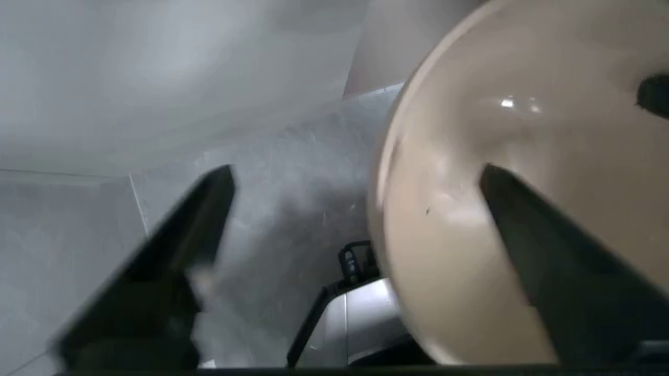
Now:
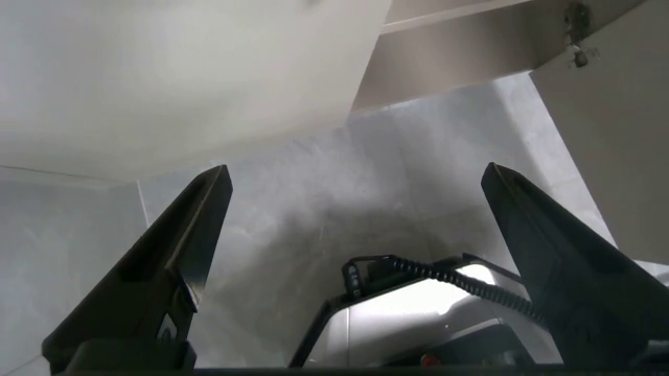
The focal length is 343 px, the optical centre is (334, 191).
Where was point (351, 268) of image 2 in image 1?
[348, 254]
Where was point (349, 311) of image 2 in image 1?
[346, 297]
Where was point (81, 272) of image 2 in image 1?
[76, 269]
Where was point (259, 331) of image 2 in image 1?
[262, 321]
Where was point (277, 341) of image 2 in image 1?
[280, 330]
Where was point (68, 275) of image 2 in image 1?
[63, 272]
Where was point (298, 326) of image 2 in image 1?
[300, 315]
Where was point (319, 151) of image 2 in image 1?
[313, 139]
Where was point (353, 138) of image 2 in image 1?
[348, 123]
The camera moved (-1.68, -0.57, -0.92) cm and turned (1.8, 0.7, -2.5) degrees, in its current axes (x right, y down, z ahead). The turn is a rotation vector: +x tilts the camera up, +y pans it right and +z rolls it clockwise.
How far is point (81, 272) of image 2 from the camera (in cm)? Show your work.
Same point in image 1: (76, 269)
Lens distortion: small
With the camera's turn undone = (76, 269) rotated by (-1.8, -0.7, 2.5) degrees = (64, 270)
Parallax in x = 64 − 81 = -17 px
Pixels from centre = 64 − 334 = -270 px
Depth = (focal length × move right − pixels from centre × move ahead) / parallax = (343 × (-1.68) − (-270) × (-0.92)) / (-17) = (-576.24 − 248.4) / (-17) = -824.64 / (-17) = 48.5 cm
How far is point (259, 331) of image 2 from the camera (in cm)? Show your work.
Same point in image 1: (262, 321)
Lens distortion: small
With the camera's turn undone = (262, 321) rotated by (-1.8, -0.7, 2.5) degrees = (251, 330)
Parallax in x = 251 − 259 = -8 px, too small to triangulate
Depth ≈ 72.2 cm
